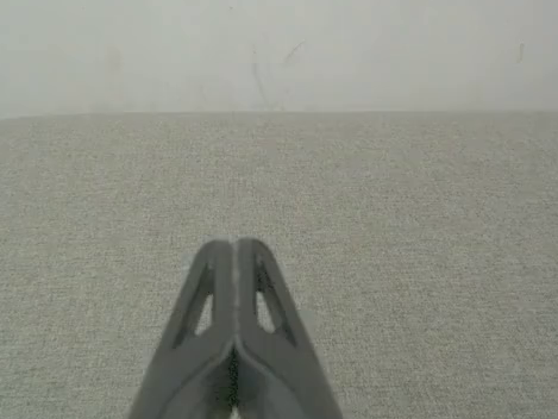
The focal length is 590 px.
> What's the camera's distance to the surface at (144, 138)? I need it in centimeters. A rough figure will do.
43 centimeters
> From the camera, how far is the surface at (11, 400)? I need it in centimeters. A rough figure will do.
24 centimeters
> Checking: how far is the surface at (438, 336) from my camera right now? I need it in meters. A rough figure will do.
0.26 meters
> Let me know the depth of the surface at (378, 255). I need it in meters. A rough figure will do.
0.30 meters
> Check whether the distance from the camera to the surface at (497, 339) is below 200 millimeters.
no
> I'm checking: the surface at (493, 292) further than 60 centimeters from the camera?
no
